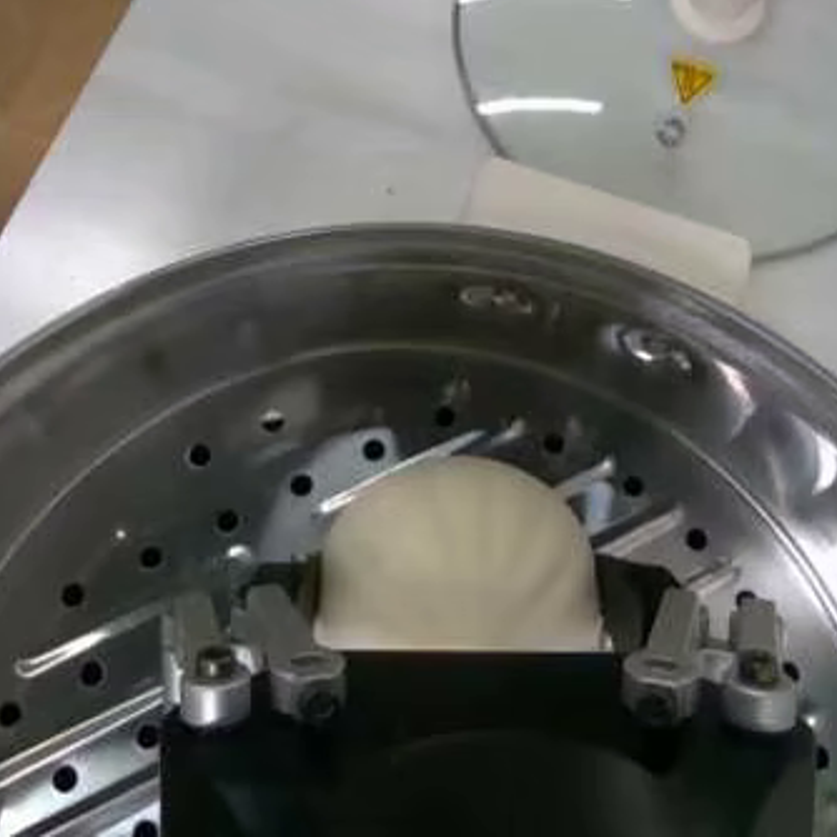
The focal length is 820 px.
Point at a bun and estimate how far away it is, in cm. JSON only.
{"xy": [457, 562], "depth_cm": 23.3}
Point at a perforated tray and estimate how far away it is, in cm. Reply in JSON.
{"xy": [111, 642], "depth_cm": 23.9}
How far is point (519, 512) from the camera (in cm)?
23.5
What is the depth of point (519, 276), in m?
0.201
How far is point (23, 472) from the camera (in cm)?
22.3
